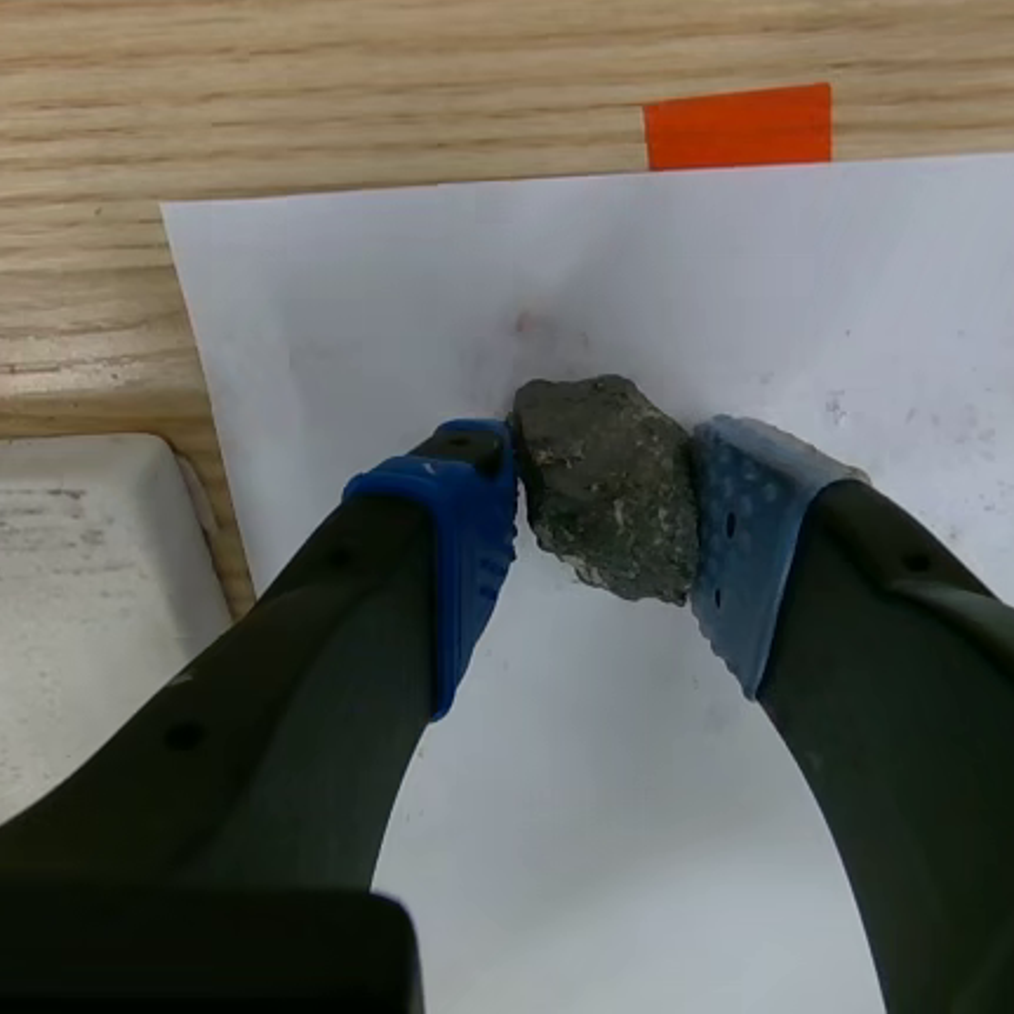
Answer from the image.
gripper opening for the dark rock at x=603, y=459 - 0.9 in
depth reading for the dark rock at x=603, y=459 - 4.8 in
